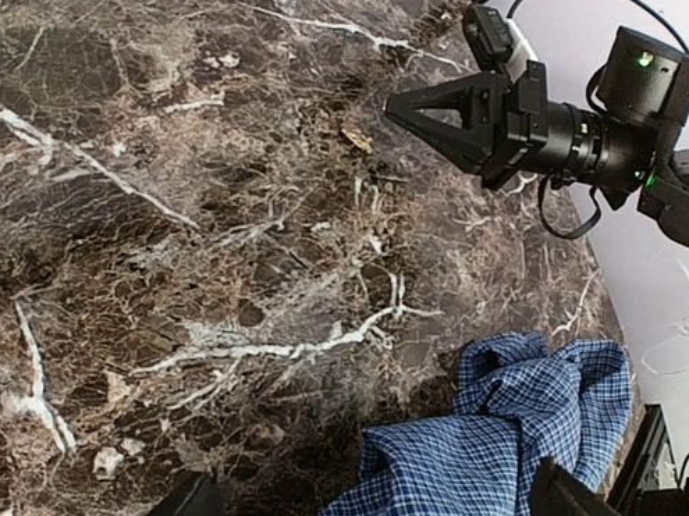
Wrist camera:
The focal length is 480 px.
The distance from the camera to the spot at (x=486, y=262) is 41.7 centimetres.
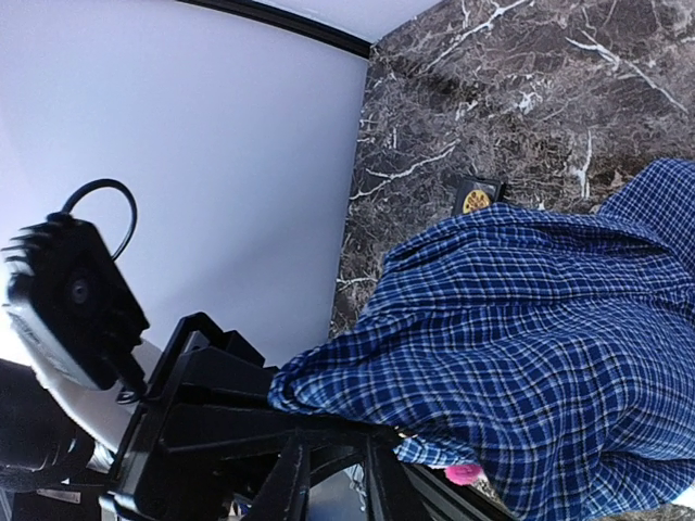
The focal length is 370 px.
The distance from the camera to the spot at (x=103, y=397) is 11.9 centimetres.
